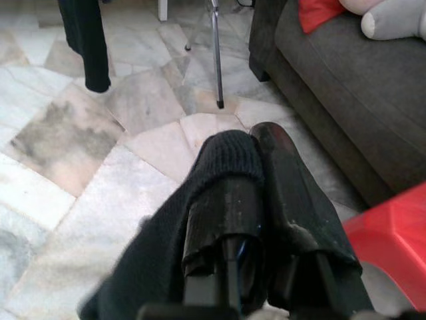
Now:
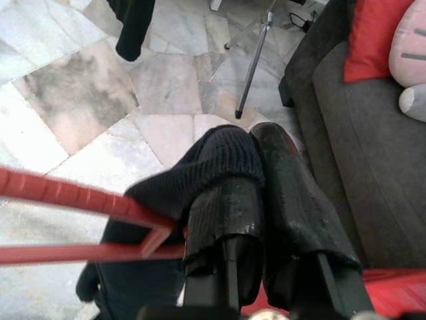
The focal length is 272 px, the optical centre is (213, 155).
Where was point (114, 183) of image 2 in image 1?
[127, 208]
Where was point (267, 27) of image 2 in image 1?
[215, 13]
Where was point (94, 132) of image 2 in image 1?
[92, 168]
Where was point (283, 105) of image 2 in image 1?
[260, 80]
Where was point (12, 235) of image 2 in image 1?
[48, 289]
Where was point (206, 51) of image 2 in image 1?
[169, 59]
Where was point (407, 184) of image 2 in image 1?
[399, 101]
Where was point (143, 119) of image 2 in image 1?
[133, 140]
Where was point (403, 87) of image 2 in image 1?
[361, 15]
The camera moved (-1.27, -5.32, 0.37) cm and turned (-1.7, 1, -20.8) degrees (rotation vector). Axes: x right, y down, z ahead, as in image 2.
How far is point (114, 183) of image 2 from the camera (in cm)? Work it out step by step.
Match in image 1: (127, 208)
Lens distortion: small
Corrected for the turn = (127, 208) rotated by (1.7, -1, 20.8) degrees = (110, 165)
Disparity in y = 165 - 183 = -18 px
Pixels from centre = 165 - 155 = 10 px
Depth = (focal length * move down - pixels from centre * move ahead) / disparity = (272 * (-5.32) - 10 * 0.37) / (-18) = (-1447.04 - 3.7) / (-18) = -1450.74 / (-18) = 80.6 cm
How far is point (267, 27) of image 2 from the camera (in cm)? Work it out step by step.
Match in image 1: (215, 13)
Lens distortion: small
Corrected for the turn = (215, 13) rotated by (1.7, -1, 20.8) degrees = (263, 12)
Disparity in y = 12 - 27 = -15 px
Pixels from centre = 12 - 155 = -143 px
Depth = (focal length * move down - pixels from centre * move ahead) / disparity = (272 * (-5.32) - (-143) * 0.37) / (-15) = (-1447.04 - (-52.91)) / (-15) = -1394.13 / (-15) = 92.9 cm
